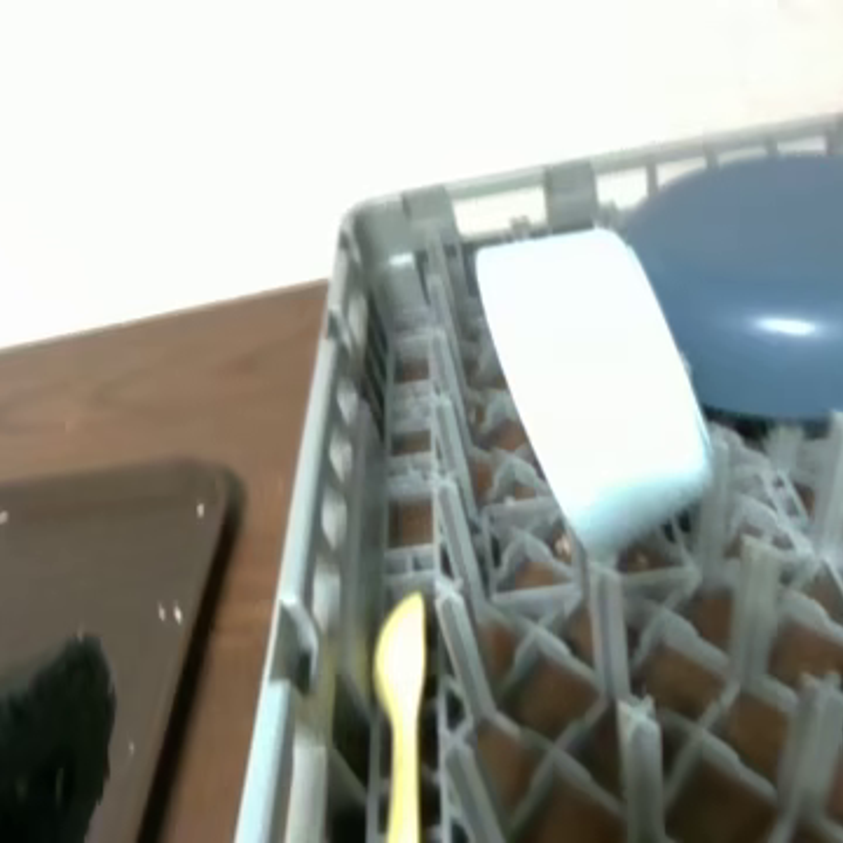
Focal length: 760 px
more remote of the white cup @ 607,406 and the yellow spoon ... the yellow spoon
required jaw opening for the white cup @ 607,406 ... 0.054 m
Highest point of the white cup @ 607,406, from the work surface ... 0.181 m
